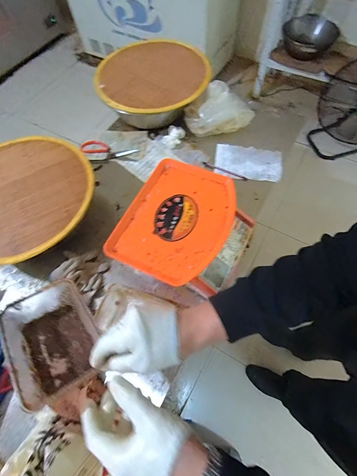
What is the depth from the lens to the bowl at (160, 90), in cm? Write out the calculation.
Edge pixels: (94, 77), (212, 77)
Actual size parallel to the image plane ≈ 40.5 cm
Size in the image = 212 - 94 = 118 px
Focal length ≈ 240 px
Distance = focal length × actual size / size in the image = 240 × 40.5 / 118 = 82.4 cm
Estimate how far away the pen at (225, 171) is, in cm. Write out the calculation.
Edge pixels: (202, 163), (247, 180)
Actual size parallel to the image plane ≈ 15.1 cm
Size in the image = √((247 - 202)² + (180 - 163)²) = 48 px
Distance = focal length × actual size / size in the image = 240 × 15.1 / 48 = 75.5 cm
